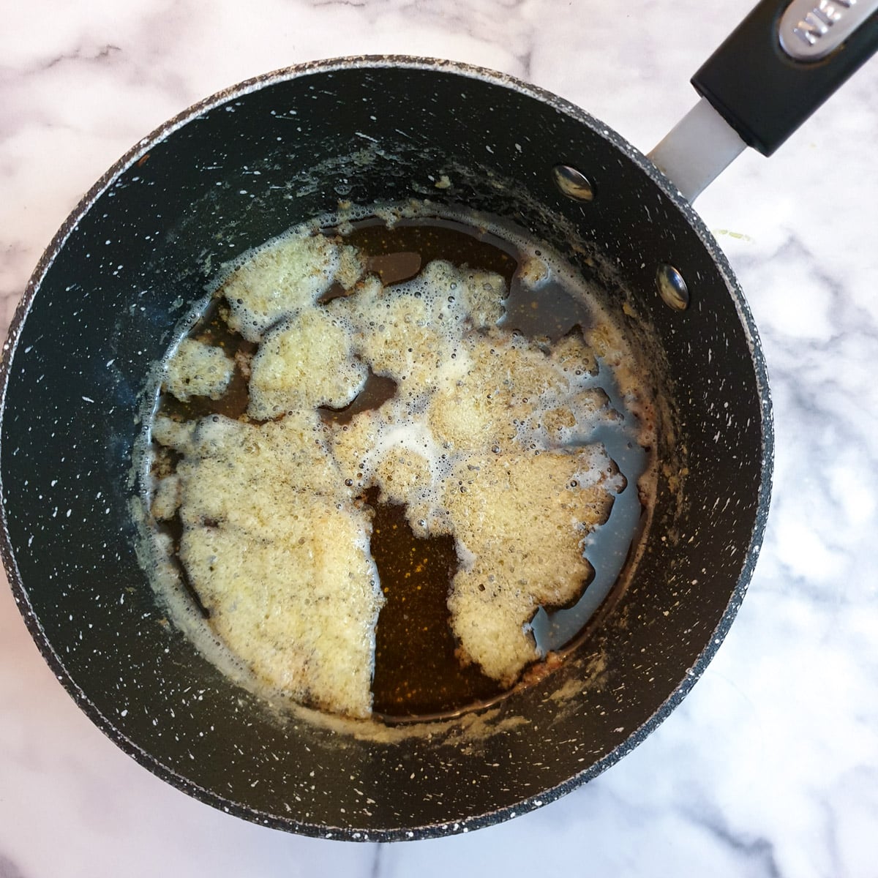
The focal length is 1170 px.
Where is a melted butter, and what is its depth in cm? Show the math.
Location: (429, 548)
Endpoints: (415, 221), (447, 713)
Size in pixels = sqrt((447 - 415)^2 + (713 - 221)^2) = 493 px
Real size ≈ 14.0 cm
Distance = focal length * real size / size in pixels = 1170 * 14.0 / 493 = 33.2 cm
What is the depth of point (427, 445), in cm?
33.4
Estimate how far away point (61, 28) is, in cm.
31.8
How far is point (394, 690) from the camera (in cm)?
32.7
